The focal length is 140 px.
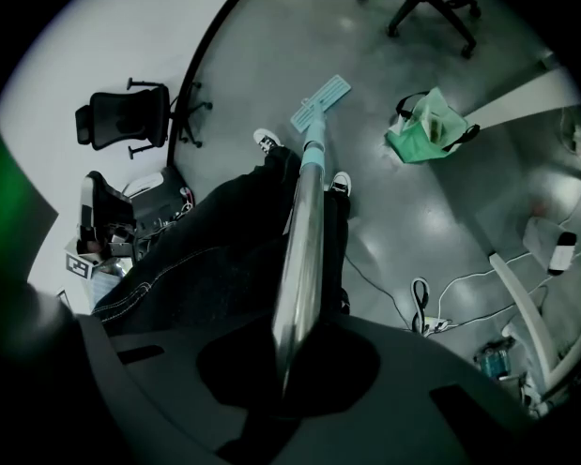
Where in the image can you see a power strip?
(434, 324)

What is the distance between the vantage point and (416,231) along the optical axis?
1.978 feet

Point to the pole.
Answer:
[303, 230]

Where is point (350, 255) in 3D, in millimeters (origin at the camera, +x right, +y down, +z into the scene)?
(387, 148, 864)

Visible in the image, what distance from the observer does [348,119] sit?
0.57m

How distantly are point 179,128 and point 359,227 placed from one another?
1.99 meters

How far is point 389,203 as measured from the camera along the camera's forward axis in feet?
2.09

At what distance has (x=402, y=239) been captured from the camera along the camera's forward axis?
0.66 m

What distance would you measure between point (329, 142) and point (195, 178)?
156.6 cm

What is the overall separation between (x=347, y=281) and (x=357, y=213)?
1.680 feet

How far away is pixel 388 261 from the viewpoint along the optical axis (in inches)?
29.30

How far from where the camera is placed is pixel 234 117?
2.903 feet

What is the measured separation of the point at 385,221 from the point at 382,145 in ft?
1.28

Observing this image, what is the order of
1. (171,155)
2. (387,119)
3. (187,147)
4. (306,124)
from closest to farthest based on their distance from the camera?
1. (387,119)
2. (306,124)
3. (187,147)
4. (171,155)

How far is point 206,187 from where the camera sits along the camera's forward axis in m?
1.40

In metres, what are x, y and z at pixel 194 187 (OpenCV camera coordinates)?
(-1.198, -0.561, 1.552)

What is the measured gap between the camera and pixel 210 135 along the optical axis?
3.531ft

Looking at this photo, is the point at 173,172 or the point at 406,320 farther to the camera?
the point at 173,172

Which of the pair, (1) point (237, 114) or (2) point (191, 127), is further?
(2) point (191, 127)
